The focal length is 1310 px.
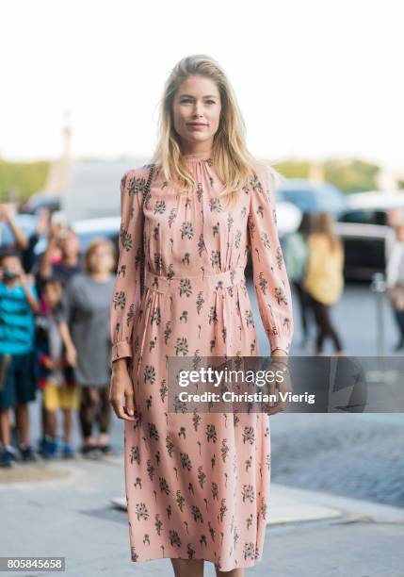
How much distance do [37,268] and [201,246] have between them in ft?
19.6

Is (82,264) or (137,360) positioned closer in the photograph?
(137,360)

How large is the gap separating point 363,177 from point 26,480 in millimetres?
33513

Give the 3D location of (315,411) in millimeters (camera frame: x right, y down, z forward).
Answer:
(389, 423, 4520)

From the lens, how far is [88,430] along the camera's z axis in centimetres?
901

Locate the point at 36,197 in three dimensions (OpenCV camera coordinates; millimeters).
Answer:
(-4150, -2275, 32844)

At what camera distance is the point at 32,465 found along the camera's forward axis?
852cm

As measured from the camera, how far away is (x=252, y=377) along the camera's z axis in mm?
4125

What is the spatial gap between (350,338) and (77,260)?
698cm

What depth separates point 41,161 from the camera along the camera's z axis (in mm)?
49531

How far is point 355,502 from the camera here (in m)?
7.27

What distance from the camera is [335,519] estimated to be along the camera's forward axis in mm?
6609

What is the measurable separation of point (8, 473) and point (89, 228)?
13.8 m

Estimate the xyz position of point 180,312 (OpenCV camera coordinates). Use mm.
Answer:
(-67, 75, 4082)

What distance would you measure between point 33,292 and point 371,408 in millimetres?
3541

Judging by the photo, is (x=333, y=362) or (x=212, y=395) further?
(x=333, y=362)

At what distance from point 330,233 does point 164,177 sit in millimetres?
11166

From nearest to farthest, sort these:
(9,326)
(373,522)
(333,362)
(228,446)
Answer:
(228,446) < (333,362) < (373,522) < (9,326)

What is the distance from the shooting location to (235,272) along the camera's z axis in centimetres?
413

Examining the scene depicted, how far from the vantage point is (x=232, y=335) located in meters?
4.10

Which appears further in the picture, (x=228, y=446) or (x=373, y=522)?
(x=373, y=522)

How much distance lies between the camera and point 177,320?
408 cm

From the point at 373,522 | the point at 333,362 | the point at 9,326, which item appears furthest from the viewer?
the point at 9,326
